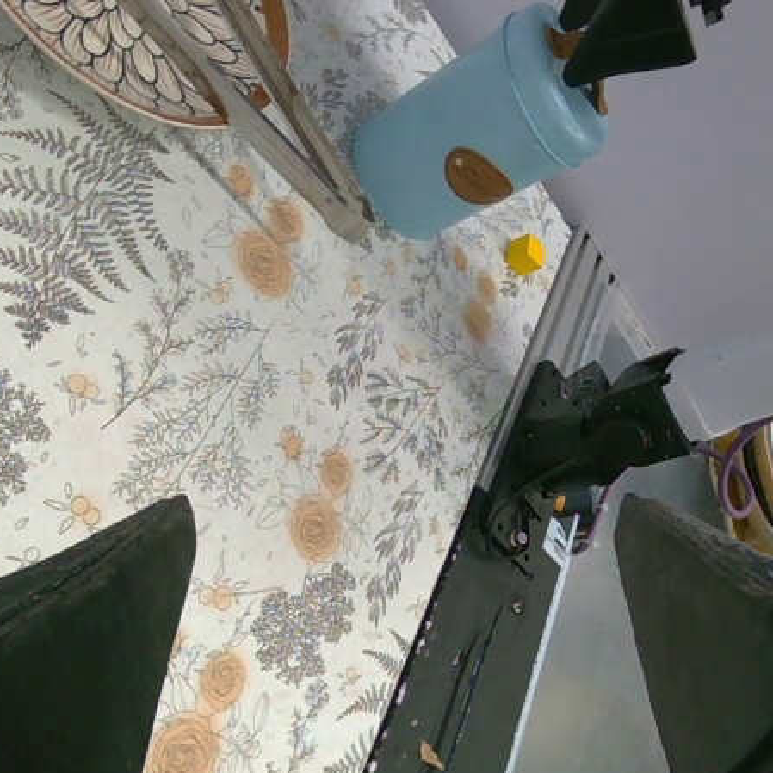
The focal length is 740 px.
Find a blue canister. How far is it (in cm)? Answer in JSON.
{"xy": [493, 124], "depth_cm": 48.7}
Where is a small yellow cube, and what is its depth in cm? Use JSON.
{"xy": [524, 250], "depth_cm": 68.4}
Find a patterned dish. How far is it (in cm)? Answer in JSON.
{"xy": [102, 42], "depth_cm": 41.1}
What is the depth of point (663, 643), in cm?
12.1
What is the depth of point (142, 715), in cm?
12.0
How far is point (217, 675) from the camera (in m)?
0.389
